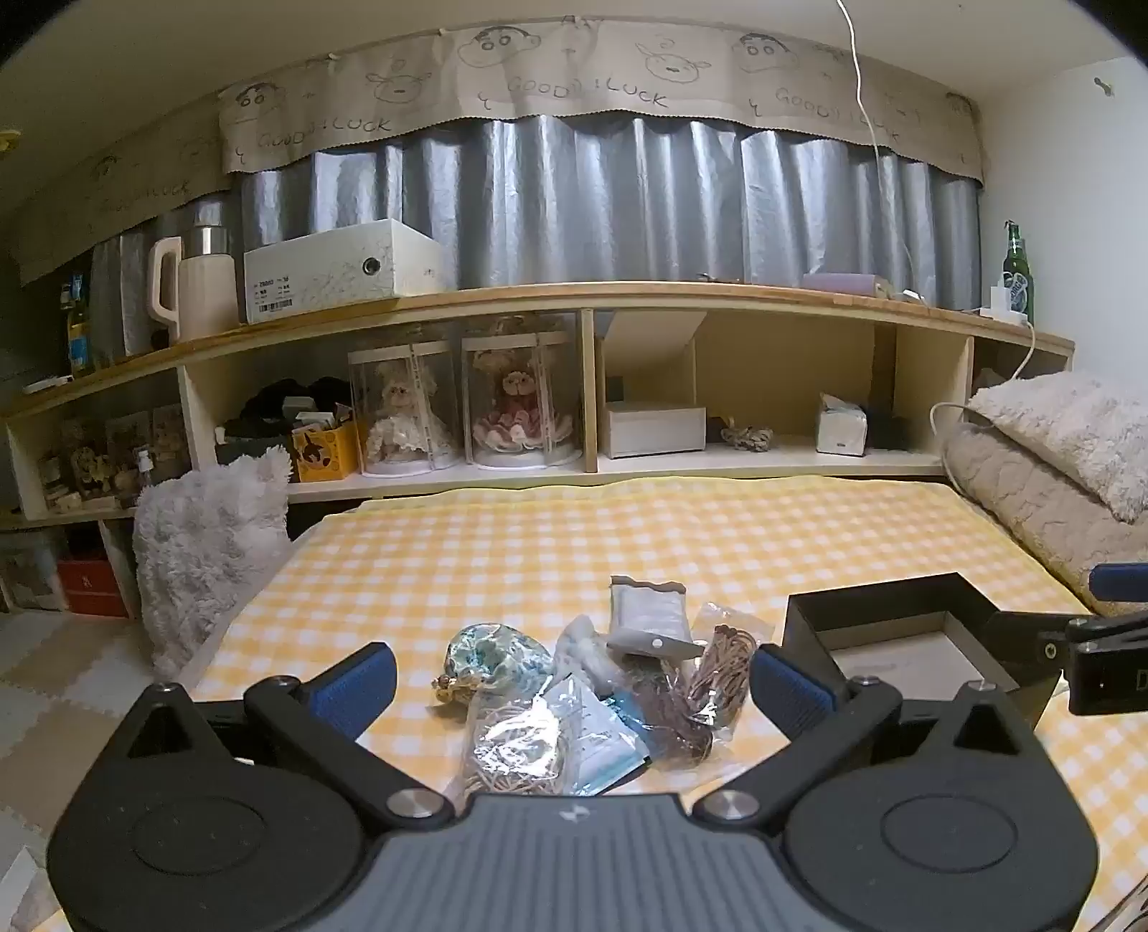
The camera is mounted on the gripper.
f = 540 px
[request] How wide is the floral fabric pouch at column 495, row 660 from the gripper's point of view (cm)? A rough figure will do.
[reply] ~9 centimetres.
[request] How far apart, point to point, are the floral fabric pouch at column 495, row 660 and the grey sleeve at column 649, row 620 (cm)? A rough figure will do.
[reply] ~14 centimetres.
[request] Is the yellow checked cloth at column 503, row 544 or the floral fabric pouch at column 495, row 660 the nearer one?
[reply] The floral fabric pouch.
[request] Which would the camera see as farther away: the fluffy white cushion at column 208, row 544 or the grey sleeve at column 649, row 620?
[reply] The fluffy white cushion.
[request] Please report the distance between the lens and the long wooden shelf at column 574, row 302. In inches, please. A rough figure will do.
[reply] ~28 inches.
